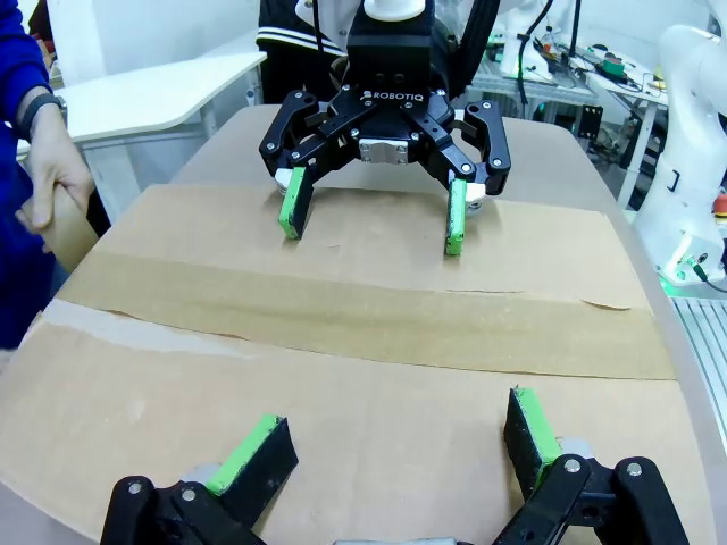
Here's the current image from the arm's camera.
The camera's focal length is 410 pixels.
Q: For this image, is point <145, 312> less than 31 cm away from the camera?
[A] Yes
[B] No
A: [A]
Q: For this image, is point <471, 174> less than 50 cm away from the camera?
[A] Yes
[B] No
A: [A]
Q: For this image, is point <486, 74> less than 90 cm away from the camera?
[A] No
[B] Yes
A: [A]
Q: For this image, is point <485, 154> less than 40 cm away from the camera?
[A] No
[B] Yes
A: [B]
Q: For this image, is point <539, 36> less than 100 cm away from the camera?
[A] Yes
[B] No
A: [B]
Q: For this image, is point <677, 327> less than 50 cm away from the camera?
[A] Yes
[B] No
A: [A]
